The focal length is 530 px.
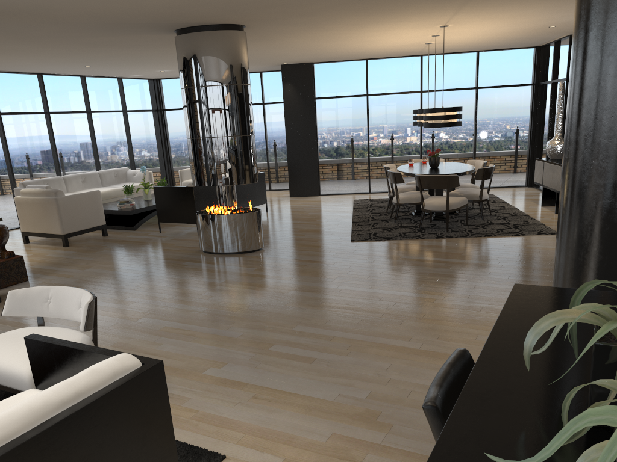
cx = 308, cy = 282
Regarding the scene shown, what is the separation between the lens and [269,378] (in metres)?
3.54

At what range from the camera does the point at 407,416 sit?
300cm

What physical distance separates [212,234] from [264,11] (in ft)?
8.84

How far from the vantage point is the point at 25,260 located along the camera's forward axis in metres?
7.32

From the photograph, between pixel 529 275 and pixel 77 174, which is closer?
pixel 529 275

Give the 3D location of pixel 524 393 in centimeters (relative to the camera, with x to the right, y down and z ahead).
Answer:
(45, 23, 110)

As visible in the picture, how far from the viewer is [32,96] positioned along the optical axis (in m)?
9.91

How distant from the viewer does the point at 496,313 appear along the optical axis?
4.43 metres

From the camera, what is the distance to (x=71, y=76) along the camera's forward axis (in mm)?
10581

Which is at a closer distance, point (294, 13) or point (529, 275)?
point (529, 275)

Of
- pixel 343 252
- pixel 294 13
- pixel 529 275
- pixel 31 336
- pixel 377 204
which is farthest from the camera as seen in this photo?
pixel 377 204

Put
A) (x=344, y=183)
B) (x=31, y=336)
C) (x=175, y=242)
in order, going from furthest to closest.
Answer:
(x=344, y=183) > (x=175, y=242) > (x=31, y=336)

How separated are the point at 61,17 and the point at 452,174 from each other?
17.1 feet

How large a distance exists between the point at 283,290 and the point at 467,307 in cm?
179

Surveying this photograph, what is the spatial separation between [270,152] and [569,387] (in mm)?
12217

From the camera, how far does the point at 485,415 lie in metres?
1.03

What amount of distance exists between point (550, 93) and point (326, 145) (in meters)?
4.42

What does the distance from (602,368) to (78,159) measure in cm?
1155

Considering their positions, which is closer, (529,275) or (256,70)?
(529,275)

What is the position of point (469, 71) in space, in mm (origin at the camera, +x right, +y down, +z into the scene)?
(3227, -4240, 10691)

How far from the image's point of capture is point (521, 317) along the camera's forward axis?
149 centimetres

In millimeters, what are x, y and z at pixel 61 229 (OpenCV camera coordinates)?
(-3675, -780, 7903)

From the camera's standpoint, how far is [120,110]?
38.3ft
